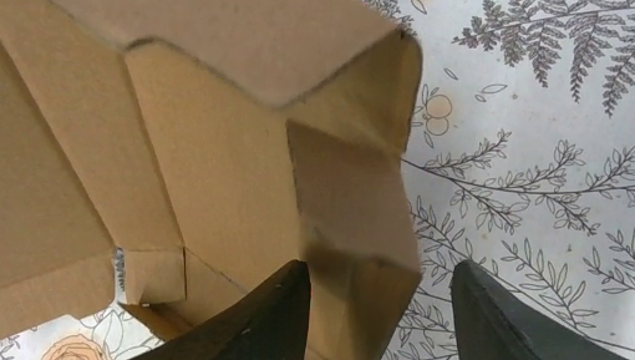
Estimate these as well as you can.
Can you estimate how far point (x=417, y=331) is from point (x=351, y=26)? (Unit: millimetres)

Somewhere around 140 millimetres.

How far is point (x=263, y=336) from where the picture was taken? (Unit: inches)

Estimated at 3.8 inches.

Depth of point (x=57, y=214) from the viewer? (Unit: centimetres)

About 18.2 centimetres.

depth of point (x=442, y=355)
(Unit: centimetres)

Around 18.7 centimetres.

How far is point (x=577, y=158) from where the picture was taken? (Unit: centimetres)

Maybe 18.5 centimetres.

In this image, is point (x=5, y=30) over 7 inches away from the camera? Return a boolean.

false

